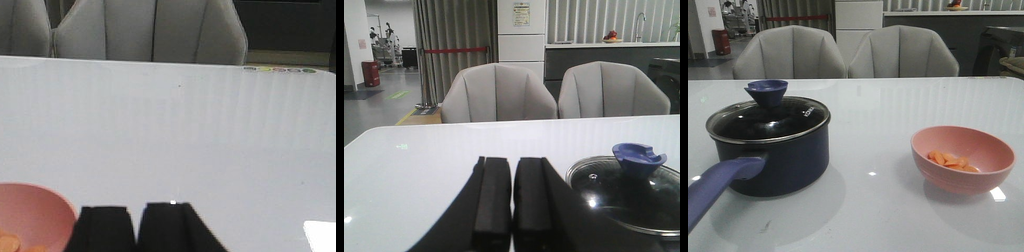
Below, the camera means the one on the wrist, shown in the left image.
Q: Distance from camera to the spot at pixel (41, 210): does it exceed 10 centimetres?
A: Yes
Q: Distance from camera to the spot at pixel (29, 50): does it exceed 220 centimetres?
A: No
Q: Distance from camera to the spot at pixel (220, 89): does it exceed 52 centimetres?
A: Yes
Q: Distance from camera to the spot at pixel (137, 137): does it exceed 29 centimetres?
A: Yes
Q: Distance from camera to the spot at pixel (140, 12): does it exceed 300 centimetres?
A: No
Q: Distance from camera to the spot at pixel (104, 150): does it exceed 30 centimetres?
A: Yes
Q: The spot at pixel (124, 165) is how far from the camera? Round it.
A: Maybe 50 centimetres.
